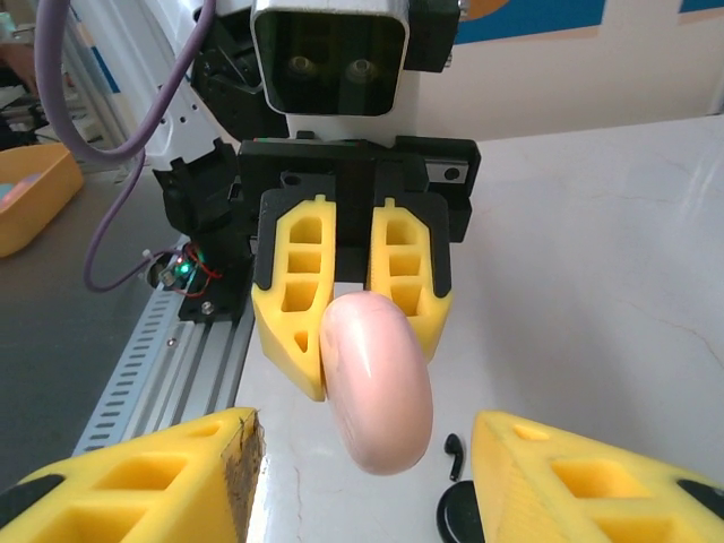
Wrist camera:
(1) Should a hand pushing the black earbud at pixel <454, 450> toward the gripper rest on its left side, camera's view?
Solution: no
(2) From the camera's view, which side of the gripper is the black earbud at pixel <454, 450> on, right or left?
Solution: right
